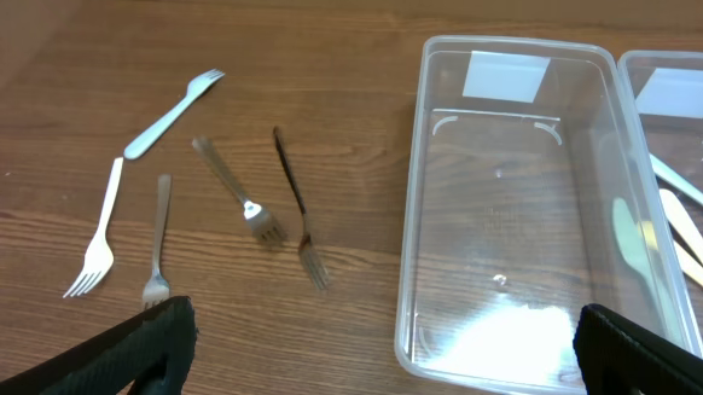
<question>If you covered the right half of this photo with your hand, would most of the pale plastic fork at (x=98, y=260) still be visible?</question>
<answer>yes</answer>
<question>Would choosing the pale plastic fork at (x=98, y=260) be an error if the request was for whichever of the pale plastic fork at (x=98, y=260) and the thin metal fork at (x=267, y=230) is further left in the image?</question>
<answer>no</answer>
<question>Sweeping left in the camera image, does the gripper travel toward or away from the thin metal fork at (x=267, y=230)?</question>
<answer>toward</answer>
